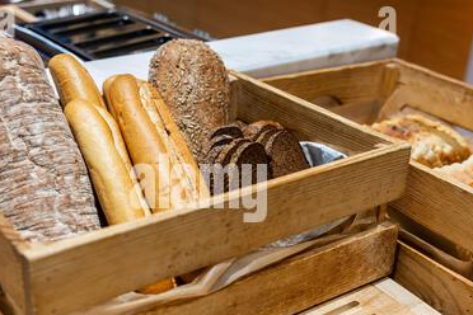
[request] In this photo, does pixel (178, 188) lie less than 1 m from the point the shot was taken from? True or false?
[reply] false
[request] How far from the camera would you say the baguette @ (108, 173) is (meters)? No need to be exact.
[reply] Around 1.22 m.
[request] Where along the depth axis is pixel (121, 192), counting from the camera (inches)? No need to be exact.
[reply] I'd estimate 48 in.
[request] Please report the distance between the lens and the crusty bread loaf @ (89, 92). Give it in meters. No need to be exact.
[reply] The depth is 1.32 m.
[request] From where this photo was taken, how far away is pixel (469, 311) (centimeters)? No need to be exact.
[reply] Its depth is about 131 cm.
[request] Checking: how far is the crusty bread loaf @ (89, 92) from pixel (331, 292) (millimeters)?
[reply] That's roughly 404 mm.
